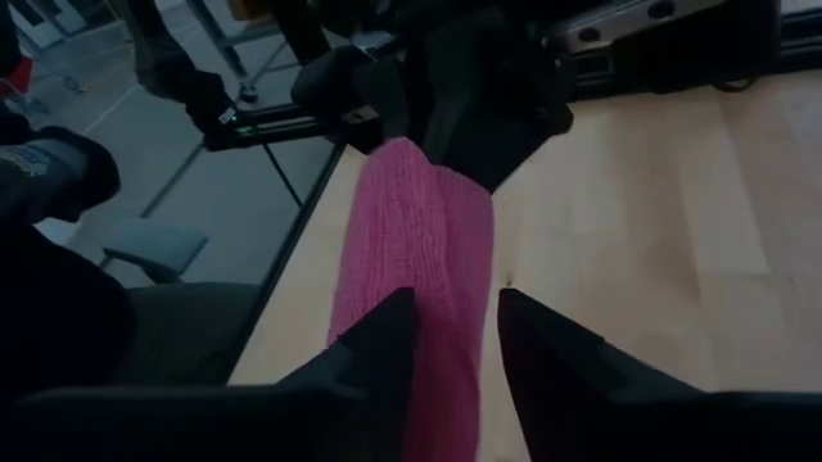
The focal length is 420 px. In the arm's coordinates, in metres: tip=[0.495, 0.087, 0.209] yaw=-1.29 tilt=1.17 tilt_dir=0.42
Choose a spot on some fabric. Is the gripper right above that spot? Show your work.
Fabric: pixel (420, 223)
Spot straight below the gripper: (454, 303)
Offset right in the image ≈ -0.005 m
Offset up in the image ≈ 0.019 m
Image right, in the arm's axes = (cos(yaw), sin(yaw)) = (cos(-1.29), sin(-1.29)) = (0.277, -0.961)
Image up, in the arm's axes = (-sin(yaw), cos(yaw)) = (0.961, 0.277)
Move = offset right × image right + offset up × image up = -0.005 × (0.277, -0.961) + 0.019 × (0.961, 0.277) = (0.017, 0.010) m
Goal = tip + move = (0.495, 0.087) + (0.017, 0.010) = (0.512, 0.097) m
Distance to move = √(0.017² + 0.010²) = 0.01972 m
Lined up (within 0.02 m)? 0.01972 < 0.02, so yes
